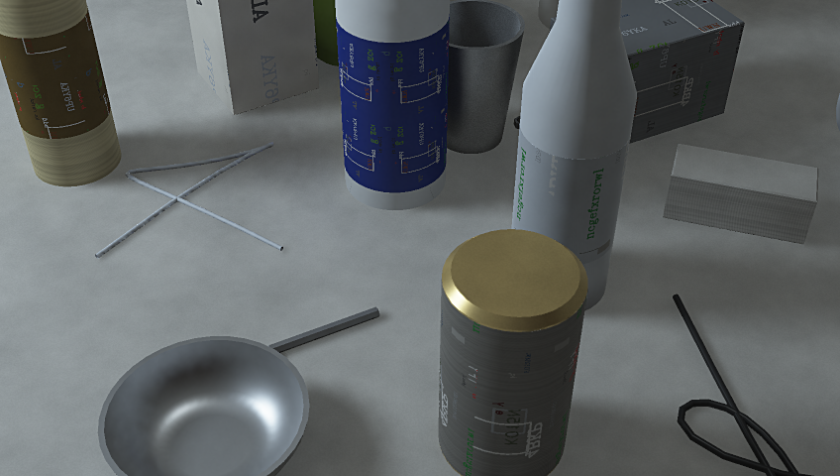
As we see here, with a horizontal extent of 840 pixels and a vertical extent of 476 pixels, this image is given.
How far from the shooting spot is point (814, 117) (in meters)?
0.77

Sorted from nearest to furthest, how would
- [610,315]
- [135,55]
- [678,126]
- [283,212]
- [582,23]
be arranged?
[582,23] < [610,315] < [283,212] < [678,126] < [135,55]

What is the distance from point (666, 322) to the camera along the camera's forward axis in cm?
61.3

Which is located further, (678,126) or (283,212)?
(678,126)

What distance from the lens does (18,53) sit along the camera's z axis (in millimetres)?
641

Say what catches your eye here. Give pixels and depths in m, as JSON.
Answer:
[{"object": "cup", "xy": [480, 72], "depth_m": 0.685}]

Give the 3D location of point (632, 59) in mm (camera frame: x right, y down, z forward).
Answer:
(142, -120, 696)

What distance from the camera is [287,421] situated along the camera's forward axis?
0.54 meters

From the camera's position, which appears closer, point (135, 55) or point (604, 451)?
point (604, 451)

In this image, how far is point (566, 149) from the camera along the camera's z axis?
1.768 feet

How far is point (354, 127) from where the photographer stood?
0.66 metres

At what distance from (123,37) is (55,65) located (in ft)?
0.72

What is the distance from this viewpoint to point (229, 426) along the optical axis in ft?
1.80

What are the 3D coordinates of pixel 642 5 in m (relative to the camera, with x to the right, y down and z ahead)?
(0.159, -0.166, 0.743)

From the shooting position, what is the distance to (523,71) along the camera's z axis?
820 mm

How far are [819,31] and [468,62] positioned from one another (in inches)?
14.25

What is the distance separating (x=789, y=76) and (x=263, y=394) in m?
0.50

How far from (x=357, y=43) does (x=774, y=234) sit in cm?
29.2
